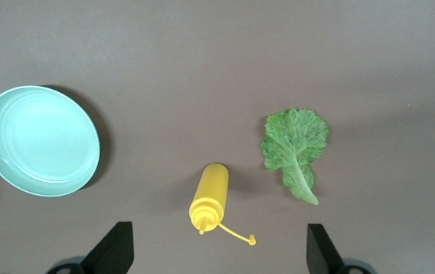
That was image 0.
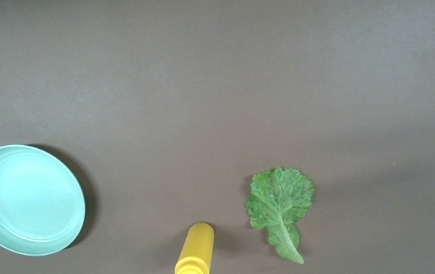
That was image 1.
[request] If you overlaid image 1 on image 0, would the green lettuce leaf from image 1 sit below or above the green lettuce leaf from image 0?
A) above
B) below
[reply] B)
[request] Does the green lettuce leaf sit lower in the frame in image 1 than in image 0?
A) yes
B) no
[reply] A)
